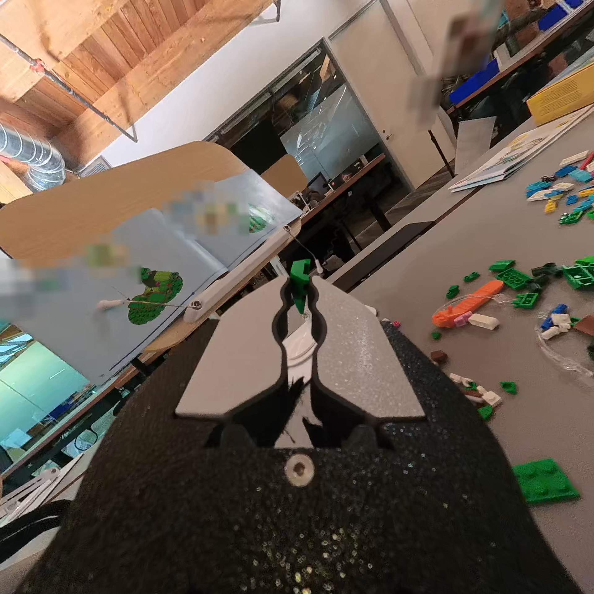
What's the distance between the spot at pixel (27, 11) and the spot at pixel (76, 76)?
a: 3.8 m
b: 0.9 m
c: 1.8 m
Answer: b
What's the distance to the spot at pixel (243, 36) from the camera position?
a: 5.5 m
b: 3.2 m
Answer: b
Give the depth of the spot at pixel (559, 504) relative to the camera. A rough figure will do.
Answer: 0.1 m.
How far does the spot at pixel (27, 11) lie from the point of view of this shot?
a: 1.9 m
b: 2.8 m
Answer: a
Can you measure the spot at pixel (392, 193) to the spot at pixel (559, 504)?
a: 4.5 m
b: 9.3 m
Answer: a
